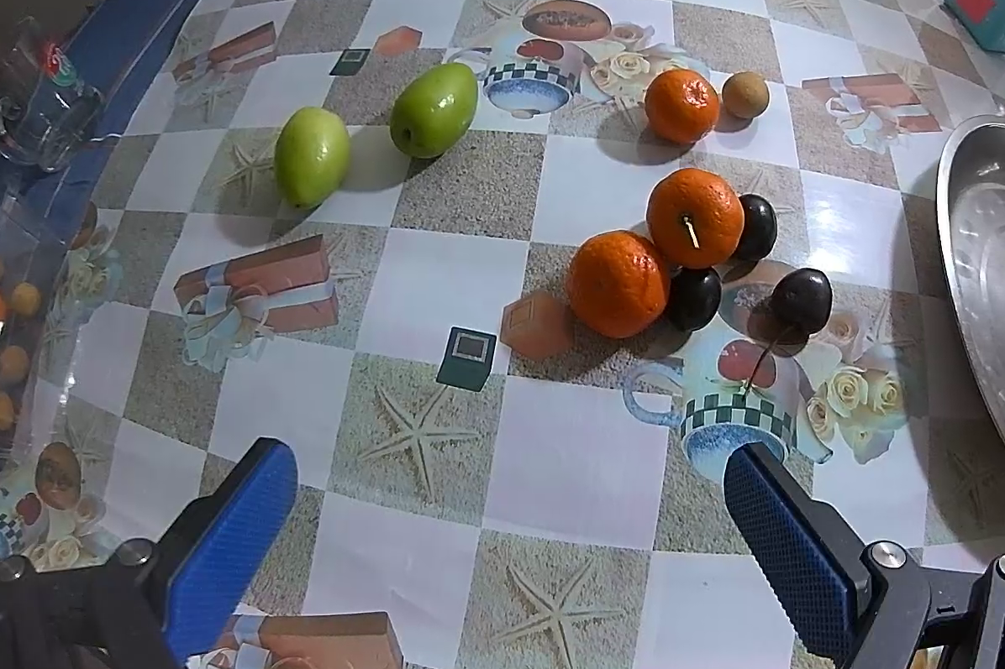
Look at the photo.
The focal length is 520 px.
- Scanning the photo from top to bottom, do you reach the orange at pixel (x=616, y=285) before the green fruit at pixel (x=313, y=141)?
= no
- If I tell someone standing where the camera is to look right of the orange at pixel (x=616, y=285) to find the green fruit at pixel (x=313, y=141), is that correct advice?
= no
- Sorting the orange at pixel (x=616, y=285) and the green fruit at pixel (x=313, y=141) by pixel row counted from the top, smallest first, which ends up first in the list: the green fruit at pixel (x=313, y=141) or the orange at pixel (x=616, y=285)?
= the green fruit
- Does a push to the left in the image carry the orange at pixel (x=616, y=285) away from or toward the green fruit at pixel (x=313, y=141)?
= toward
